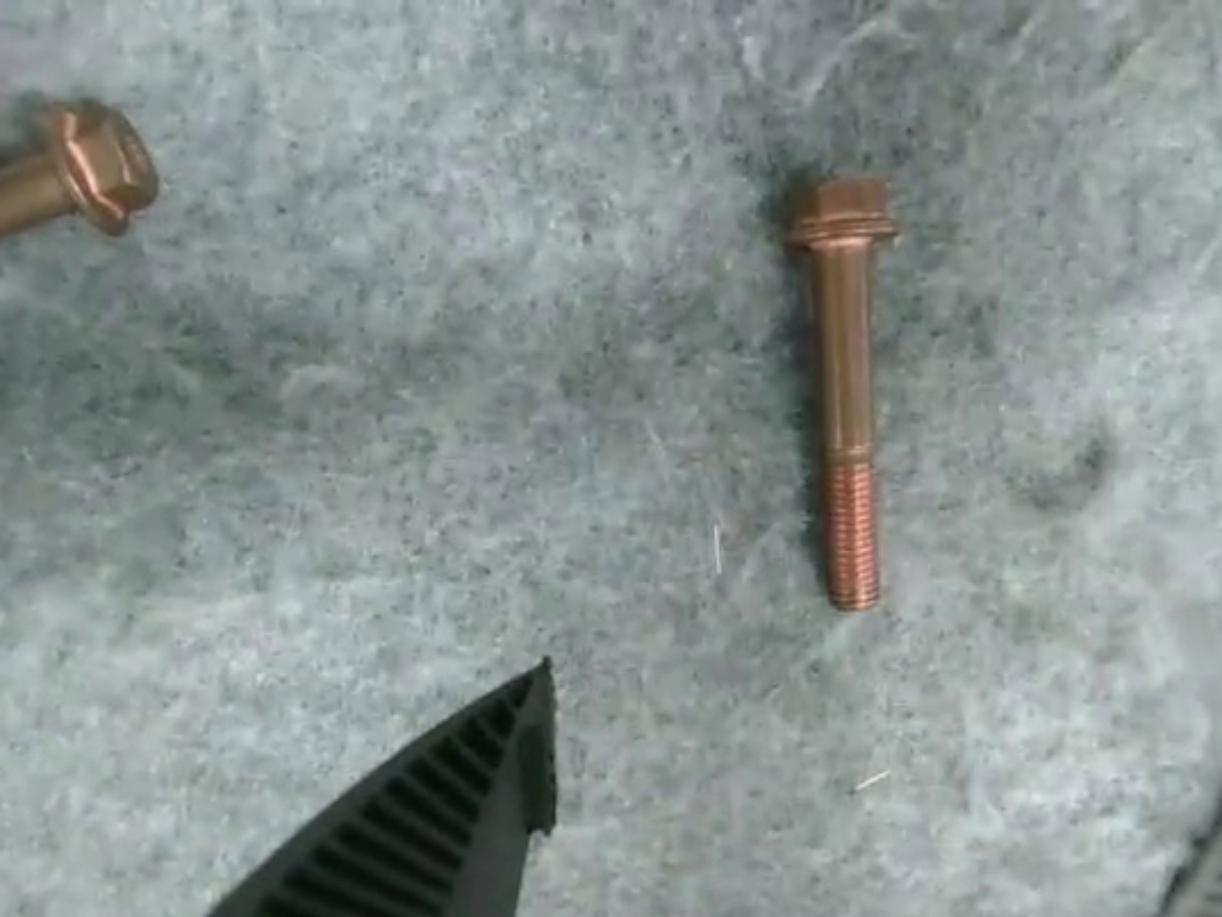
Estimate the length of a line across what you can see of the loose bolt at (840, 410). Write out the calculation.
True span ≈ 7.5 cm
Edge pixels: (840, 178), (840, 608)
Span in pixels = 608 − 178 = 430 px
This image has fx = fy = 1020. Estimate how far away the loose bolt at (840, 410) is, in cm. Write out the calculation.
Distance = focal length × true span ÷ span in pixels = 1020 × 7.5 ÷ 430 = 17.8 cm
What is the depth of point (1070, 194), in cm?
18.9
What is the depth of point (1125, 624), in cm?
19.9
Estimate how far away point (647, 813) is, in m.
0.191
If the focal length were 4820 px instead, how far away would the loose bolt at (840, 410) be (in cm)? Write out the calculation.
Distance = focal length × true span ÷ span in pixels = 4820 × 7.5 ÷ 430 = 84.1 cm
